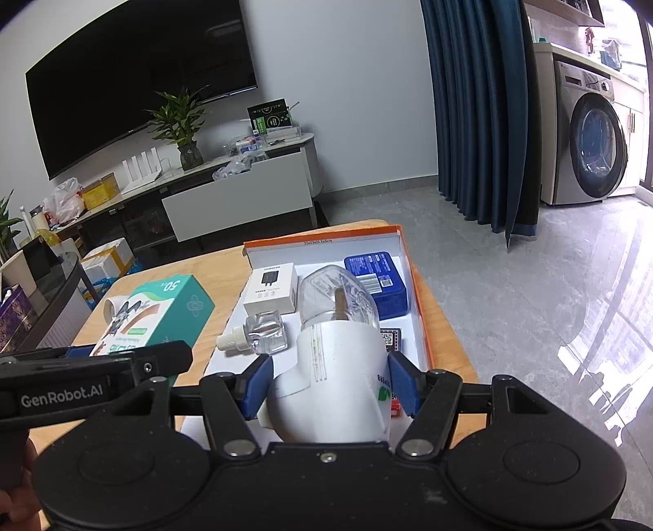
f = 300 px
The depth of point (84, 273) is 612 millimeters.
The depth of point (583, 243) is 1001 millimeters.
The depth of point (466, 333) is 778 millimeters.
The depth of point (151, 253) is 1441 millimeters.
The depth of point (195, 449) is 52 millimeters.
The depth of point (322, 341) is 117 millimeters.
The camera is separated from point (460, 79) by 978 millimeters.
